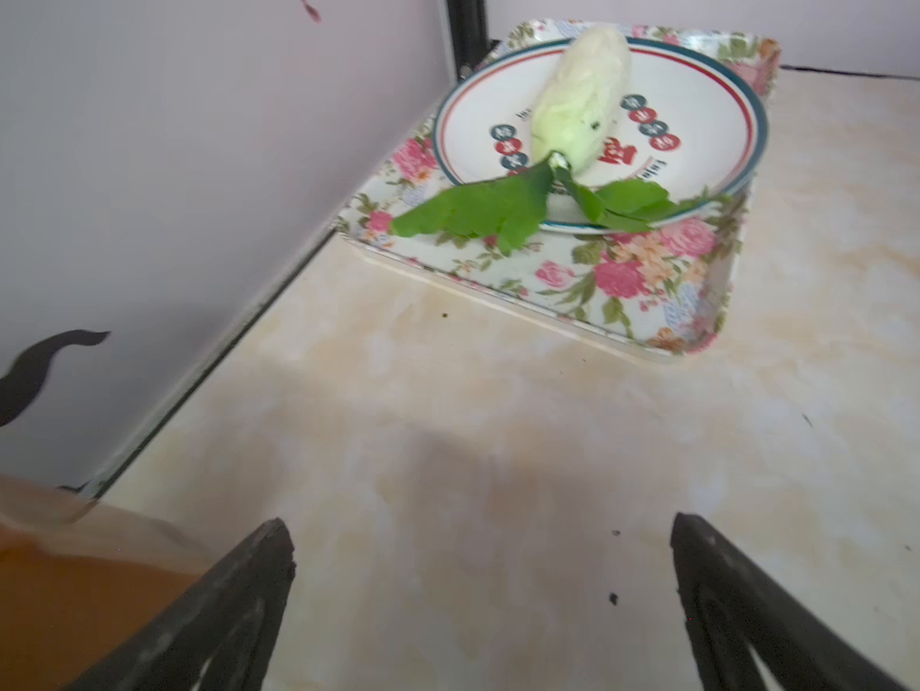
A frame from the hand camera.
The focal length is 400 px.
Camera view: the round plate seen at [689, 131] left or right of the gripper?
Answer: Right.
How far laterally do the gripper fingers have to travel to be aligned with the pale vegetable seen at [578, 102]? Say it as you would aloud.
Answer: Fifty-eight millimetres to the right.
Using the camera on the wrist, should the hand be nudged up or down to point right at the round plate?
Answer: Up.
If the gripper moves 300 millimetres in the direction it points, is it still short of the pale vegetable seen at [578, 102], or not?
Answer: No.
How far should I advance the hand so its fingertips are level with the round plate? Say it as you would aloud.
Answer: Two hundred nine millimetres.
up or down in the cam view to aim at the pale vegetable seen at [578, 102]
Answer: Up.
